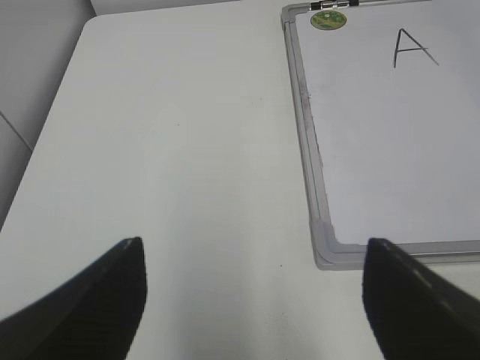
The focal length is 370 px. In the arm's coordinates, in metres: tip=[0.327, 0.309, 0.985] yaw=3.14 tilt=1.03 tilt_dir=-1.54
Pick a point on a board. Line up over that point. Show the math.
Board: pixel (390, 172)
Where the gripper would land: below the picture
Gap right in the picture ≈ 0.148 m
Gap up in the picture ≈ 0.197 m
Picture right, in the arm's axes = (cos(yaw), sin(yaw)) = (cos(3.14), sin(3.14)) = (-1.000, 0.002)
Picture up, in the arm's axes = (-sin(yaw), cos(yaw)) = (-0.002, -1.000)
Move = gap right * picture right + gap up * picture up = 0.148 * (-1.000, 0.002) + 0.197 * (-0.002, -1.000) = (-0.148, -0.197) m
Goal = tip + move = (0.327, 0.309) + (-0.148, -0.197) = (0.179, 0.112) m
Length of the move = sqrt((-0.148)^2 + (-0.197)^2) = 0.246 m
Already lined up (within 0.02 m)? 0.246 >= 0.02, so no
